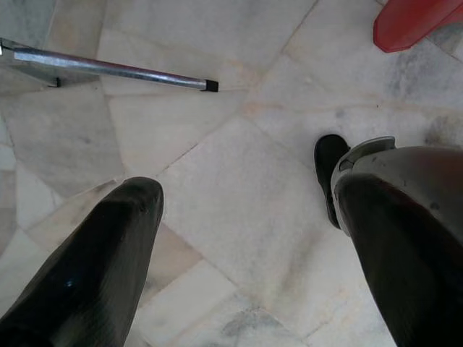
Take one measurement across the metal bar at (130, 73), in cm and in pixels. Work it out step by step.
True size ≈ 35.1 cm
Opposite edges: (14, 52), (217, 89)
Apparent size = √((217 − 14)² + (89 − 52)²) = 206 px
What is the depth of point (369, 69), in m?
0.568
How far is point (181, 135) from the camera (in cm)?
66.3
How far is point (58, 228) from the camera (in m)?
0.771
